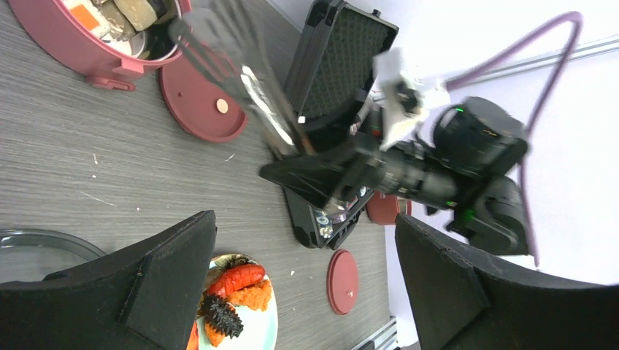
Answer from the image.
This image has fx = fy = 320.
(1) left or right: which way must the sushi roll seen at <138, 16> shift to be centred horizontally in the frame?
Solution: right
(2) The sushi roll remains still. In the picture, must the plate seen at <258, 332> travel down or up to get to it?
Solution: up
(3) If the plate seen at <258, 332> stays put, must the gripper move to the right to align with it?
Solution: No.
